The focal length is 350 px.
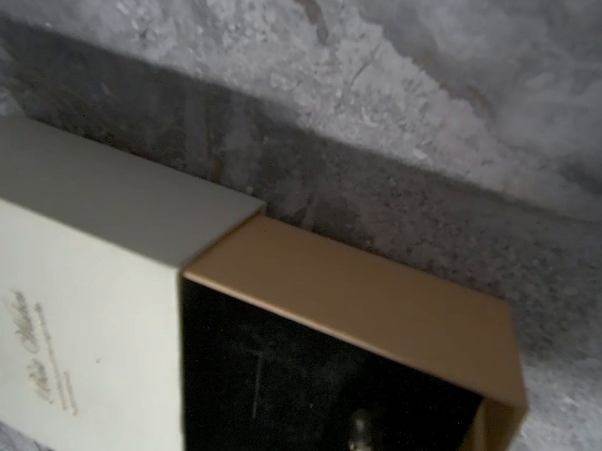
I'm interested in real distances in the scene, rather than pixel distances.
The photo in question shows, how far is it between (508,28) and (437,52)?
1.4 centimetres

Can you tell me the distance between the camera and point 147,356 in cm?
9.2

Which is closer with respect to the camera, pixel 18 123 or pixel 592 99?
pixel 592 99

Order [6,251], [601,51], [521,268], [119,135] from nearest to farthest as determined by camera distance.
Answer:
[601,51], [521,268], [6,251], [119,135]

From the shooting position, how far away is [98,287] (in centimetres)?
8.9

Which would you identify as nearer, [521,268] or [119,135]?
[521,268]

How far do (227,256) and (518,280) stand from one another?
2.76 inches

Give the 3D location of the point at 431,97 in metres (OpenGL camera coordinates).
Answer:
(0.029, 0.027, -0.074)

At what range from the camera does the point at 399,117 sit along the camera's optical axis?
0.08 metres

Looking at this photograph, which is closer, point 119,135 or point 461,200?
point 461,200

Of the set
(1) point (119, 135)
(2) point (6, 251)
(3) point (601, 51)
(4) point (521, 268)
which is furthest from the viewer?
(1) point (119, 135)

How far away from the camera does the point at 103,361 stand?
10.1 centimetres

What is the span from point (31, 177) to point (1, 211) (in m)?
0.01

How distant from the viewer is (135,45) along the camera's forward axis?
0.10 meters

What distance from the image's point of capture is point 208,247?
8.4cm

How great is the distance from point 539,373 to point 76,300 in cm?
11.9

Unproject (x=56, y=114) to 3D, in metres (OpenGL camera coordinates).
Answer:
(-0.076, 0.033, -0.129)

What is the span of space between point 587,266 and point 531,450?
5.9 cm

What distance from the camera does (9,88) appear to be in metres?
0.13

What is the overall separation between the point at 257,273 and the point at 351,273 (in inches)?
0.84

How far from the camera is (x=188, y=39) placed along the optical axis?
0.10m

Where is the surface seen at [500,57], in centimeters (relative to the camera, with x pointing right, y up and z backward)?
(4.1, 3.2, -6.5)

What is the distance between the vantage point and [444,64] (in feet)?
0.23
